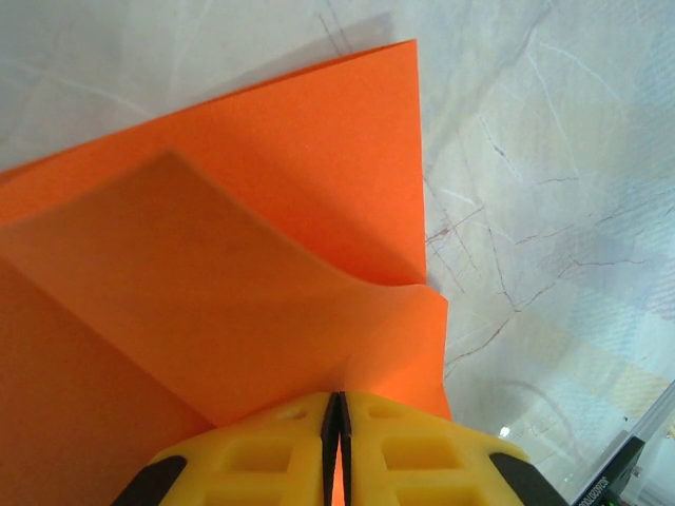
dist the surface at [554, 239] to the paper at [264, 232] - 10.7 centimeters
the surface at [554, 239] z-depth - 13.3 centimeters
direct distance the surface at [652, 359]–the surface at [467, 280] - 30.5 centimeters
